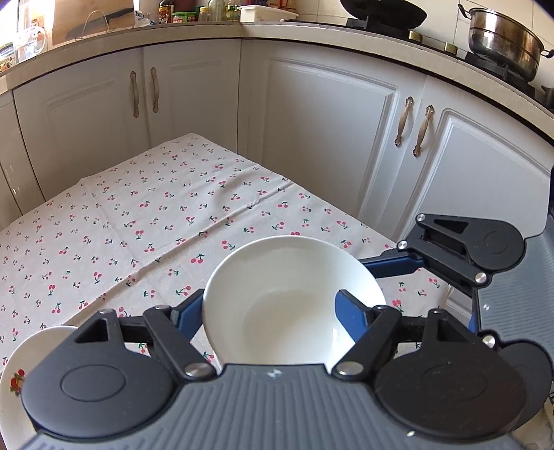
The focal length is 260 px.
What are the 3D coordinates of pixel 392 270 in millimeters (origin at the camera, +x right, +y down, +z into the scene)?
(79, 26, 159)

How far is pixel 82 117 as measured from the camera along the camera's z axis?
49.0 cm

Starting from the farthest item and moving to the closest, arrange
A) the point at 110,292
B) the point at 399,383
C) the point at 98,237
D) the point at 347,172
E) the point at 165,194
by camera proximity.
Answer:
the point at 347,172
the point at 165,194
the point at 98,237
the point at 110,292
the point at 399,383

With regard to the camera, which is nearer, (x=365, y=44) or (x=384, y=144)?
(x=365, y=44)

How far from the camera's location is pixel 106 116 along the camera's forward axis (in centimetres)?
54.7

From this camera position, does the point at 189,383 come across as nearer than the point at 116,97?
Yes

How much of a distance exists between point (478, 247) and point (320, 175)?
743 millimetres

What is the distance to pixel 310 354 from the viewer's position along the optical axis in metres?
0.143

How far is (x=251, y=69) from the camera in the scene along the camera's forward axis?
2.547 feet

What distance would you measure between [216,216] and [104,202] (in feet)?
0.666

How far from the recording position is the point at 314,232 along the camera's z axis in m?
0.339

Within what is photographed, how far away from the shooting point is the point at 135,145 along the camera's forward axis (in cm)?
67.6

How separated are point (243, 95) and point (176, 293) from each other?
840mm

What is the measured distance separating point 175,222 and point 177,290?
4.45 inches

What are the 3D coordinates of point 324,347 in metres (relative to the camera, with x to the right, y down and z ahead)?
(0.031, 0.070, 0.144)

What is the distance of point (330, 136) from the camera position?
0.730m

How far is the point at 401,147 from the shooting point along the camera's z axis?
592mm

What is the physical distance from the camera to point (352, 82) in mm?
590

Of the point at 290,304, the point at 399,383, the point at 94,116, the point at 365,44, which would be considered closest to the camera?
the point at 399,383

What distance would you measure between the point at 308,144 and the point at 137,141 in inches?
21.33

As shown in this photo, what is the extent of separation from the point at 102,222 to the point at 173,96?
1.773ft

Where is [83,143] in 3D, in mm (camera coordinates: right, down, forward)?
(-521, -244, 531)

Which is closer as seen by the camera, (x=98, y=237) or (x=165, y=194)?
(x=98, y=237)
